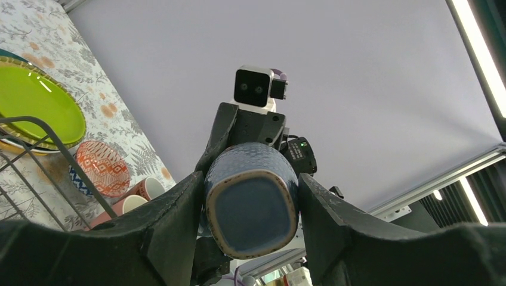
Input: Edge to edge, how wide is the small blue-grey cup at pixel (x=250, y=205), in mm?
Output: That'd be about 44 millimetres.
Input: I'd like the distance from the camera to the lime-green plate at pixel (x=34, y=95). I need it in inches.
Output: Maybe 17 inches.
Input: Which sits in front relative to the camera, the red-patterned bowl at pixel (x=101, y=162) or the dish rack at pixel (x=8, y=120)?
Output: Going with the dish rack.
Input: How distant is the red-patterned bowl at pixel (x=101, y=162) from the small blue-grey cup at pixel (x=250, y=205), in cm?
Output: About 49 centimetres, straight-line.
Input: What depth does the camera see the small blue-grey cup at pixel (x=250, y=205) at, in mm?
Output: That's 124 millimetres.
